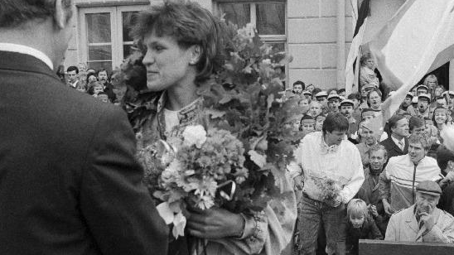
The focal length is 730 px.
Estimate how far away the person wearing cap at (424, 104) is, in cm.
916.4
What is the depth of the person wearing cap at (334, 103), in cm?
940.6
